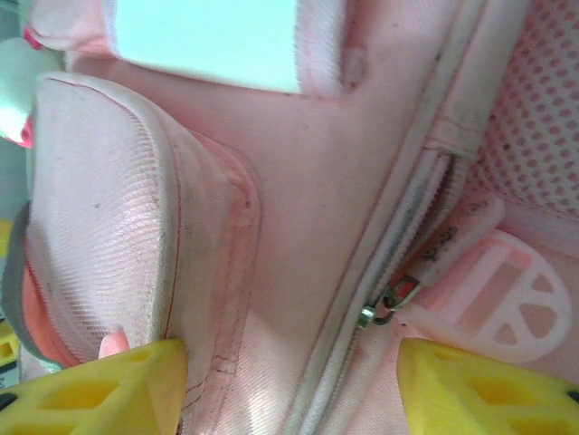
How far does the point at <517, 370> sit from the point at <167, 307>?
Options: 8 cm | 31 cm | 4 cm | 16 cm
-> 8 cm
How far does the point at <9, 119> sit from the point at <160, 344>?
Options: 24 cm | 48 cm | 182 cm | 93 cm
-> 48 cm
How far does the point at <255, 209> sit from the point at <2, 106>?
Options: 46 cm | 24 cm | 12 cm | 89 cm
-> 46 cm
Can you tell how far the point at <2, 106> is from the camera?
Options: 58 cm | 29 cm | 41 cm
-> 41 cm
